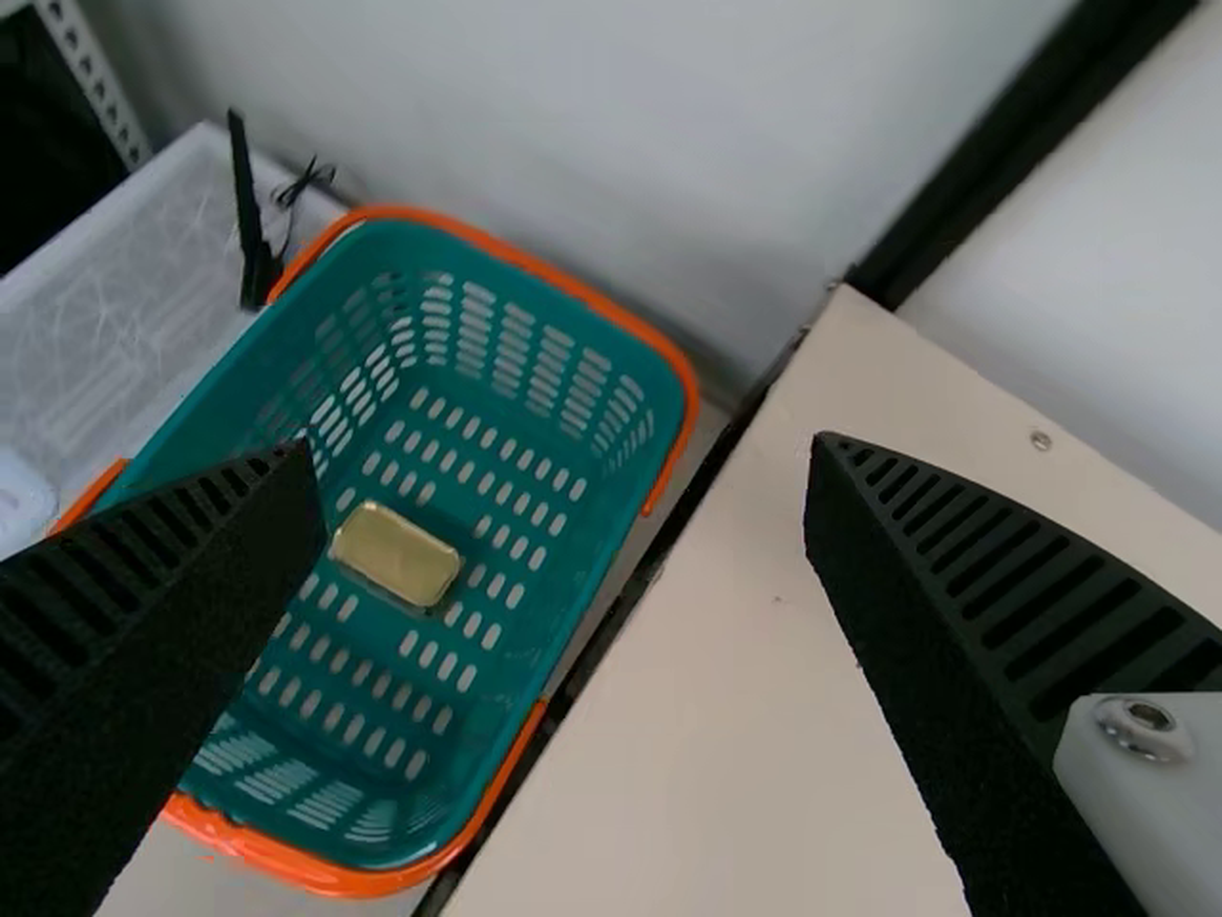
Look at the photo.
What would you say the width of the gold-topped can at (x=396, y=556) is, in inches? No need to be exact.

2

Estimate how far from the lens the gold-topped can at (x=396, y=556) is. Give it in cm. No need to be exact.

56

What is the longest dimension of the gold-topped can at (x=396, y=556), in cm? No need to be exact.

9

